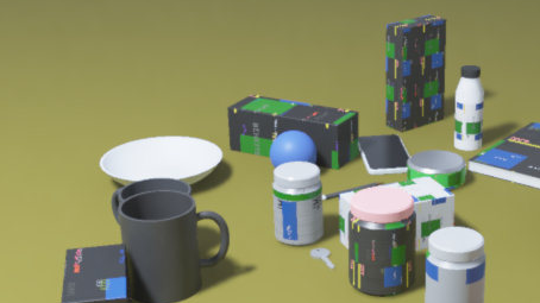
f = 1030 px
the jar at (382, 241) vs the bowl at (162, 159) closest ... jar
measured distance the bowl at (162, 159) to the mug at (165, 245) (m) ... 0.44
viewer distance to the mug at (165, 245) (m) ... 1.17
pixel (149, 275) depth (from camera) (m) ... 1.18
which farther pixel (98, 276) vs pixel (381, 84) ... pixel (381, 84)
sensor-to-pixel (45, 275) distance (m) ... 1.28
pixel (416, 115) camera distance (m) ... 1.69
